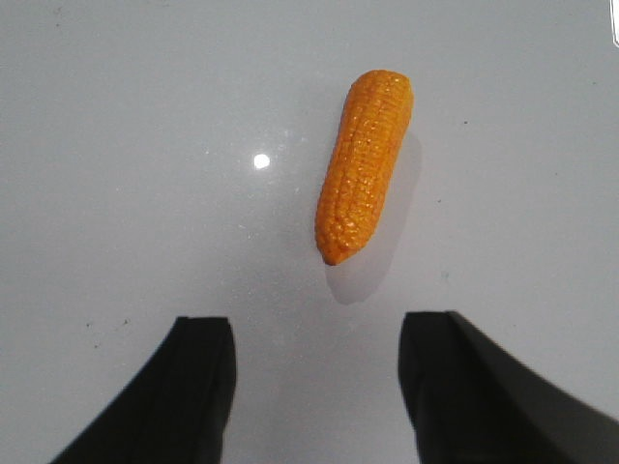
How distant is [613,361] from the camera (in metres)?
0.27

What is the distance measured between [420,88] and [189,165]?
0.18 metres

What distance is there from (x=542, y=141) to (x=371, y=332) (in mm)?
178

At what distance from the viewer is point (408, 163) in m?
0.33

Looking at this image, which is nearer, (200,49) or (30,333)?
(30,333)

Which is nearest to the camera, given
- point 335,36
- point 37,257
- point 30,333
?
point 30,333

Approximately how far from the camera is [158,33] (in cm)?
39.9

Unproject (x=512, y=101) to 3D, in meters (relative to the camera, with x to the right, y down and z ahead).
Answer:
(0.148, -0.086, 0.345)

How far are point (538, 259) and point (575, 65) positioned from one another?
16.1cm

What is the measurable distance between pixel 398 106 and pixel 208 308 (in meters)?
0.17

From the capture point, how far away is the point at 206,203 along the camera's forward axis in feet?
1.08

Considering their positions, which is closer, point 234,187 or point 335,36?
point 234,187

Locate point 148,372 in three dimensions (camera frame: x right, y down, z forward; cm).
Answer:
(-2.7, 2.6, 8.3)

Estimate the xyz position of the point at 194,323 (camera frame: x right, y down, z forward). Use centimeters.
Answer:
(-2.3, 2.1, 10.0)

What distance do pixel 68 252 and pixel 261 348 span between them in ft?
0.48

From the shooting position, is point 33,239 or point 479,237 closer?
point 479,237

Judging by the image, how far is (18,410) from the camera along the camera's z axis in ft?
0.92

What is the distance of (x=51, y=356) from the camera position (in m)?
0.29

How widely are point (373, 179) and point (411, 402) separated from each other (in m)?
0.18

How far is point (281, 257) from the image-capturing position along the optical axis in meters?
0.31

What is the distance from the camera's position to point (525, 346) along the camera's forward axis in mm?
275

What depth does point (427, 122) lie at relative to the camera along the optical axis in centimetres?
34.3

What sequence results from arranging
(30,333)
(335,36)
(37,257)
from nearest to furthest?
(30,333) → (37,257) → (335,36)
